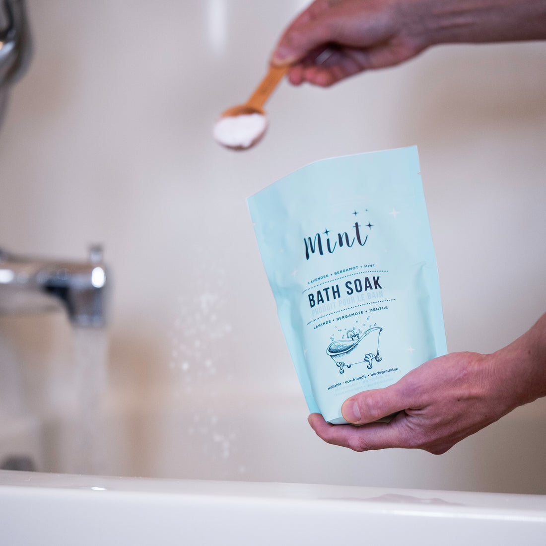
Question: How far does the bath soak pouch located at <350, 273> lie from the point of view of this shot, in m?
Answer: 0.580 metres

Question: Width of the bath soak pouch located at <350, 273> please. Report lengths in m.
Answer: 0.121 metres

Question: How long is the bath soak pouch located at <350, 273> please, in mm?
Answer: 192 millimetres

